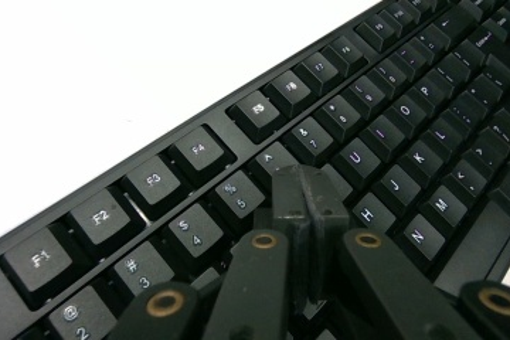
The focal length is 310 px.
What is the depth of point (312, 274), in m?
0.079
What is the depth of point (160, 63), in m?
0.149
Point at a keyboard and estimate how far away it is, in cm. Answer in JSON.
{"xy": [405, 105], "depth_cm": 13.9}
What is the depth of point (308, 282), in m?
0.081
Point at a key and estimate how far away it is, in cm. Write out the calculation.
Position in the image: (46, 262)
Edge pixels: (27, 238), (63, 289)
Span in the image = sqrt((63 - 27)^2 + (289 - 238)^2) = 62 px
Physical span: about 1.8 cm
Depth = focal length * physical span / span in the image = 310 * 1.8 / 62 = 9.0 cm
